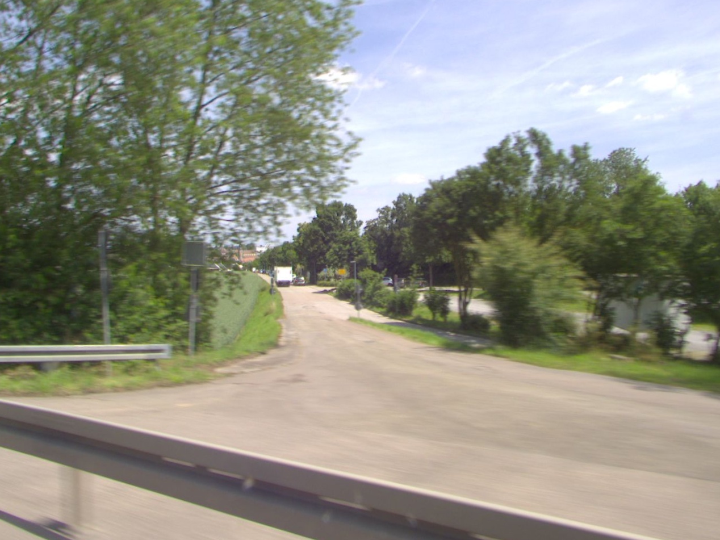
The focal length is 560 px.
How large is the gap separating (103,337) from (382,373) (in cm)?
651

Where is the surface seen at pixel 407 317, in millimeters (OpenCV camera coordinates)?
(3572, 3416, 42149)

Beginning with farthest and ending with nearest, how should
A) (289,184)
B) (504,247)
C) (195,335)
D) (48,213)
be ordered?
(289,184) > (504,247) > (195,335) > (48,213)

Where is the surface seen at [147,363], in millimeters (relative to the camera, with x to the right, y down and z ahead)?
(-4885, 2070, 12533)

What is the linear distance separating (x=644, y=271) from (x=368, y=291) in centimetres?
3161

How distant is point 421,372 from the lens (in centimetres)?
1287

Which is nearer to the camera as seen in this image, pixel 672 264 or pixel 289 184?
pixel 289 184

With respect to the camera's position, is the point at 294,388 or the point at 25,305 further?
the point at 25,305

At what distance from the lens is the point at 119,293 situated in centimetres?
1300

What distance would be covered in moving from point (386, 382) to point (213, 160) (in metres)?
7.88

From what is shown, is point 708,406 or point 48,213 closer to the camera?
point 708,406

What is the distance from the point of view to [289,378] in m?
12.1

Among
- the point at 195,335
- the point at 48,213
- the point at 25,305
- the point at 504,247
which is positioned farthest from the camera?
the point at 504,247

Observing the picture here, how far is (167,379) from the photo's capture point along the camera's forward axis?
450 inches

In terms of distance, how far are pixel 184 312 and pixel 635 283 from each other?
19412mm

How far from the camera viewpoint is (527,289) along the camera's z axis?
16.8 metres

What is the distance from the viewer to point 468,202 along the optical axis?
31.8 m

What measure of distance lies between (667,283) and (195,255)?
22550 millimetres

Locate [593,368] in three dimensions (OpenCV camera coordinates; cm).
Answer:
(549, 225, 1342)

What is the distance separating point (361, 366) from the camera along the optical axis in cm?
1384

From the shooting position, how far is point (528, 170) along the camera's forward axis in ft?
96.3

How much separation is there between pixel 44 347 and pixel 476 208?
929 inches

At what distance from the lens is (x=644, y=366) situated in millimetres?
13798
